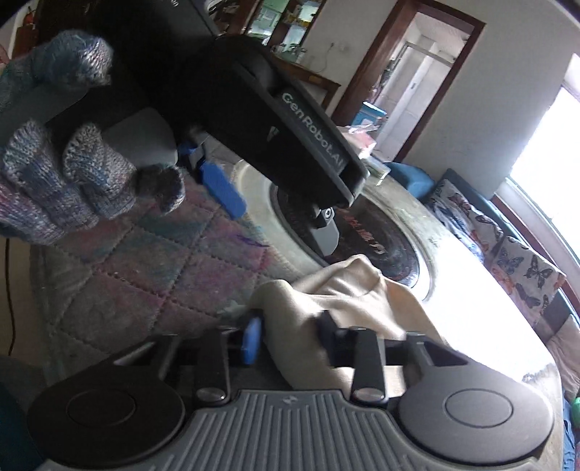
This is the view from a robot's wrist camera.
- What depth does the camera see the spot @ [348, 308] at? Answer in cm. Digits only.
= 16.7
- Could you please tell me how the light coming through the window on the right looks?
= Very bright and overexposed
- Depth to the spot at pixel [146, 297], please. Answer in cm. Digits only.
= 15.2
- From the camera's point of view, is the spot at pixel [69, 326] or the spot at pixel [92, 262] farther away?
= spot at pixel [92, 262]
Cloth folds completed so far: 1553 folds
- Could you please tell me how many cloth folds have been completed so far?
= 1553 folds
- From where the camera stands, is the spot at pixel [463, 92] or the spot at pixel [115, 106] closer?
= spot at pixel [115, 106]
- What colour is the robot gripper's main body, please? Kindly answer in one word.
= Black
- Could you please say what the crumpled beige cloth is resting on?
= A table
